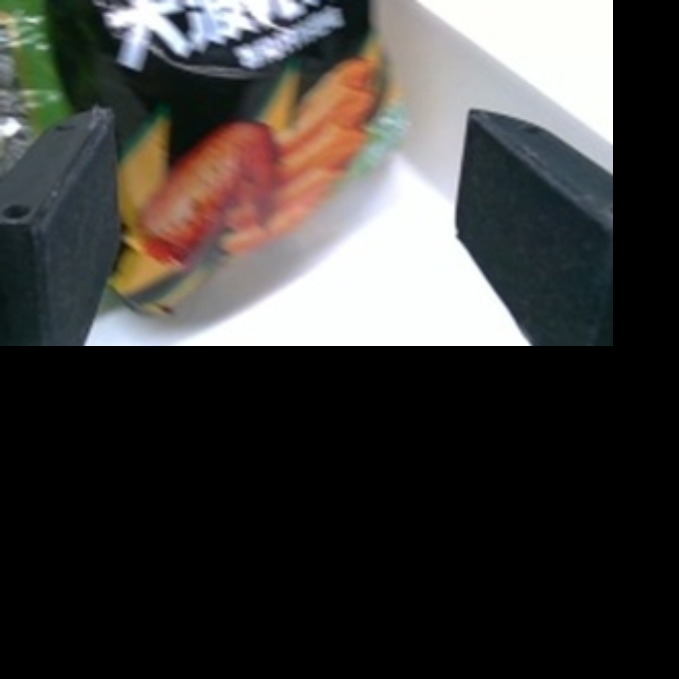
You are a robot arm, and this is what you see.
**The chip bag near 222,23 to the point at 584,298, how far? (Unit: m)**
0.125 m

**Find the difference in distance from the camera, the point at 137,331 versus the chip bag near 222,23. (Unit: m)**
0.050 m

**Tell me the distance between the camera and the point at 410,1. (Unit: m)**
0.275 m

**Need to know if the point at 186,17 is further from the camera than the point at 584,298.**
Yes

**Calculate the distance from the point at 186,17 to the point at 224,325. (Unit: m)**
0.122 m

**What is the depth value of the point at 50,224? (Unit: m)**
0.067 m

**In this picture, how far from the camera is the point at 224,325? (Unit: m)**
0.231 m

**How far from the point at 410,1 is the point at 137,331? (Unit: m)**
0.186 m

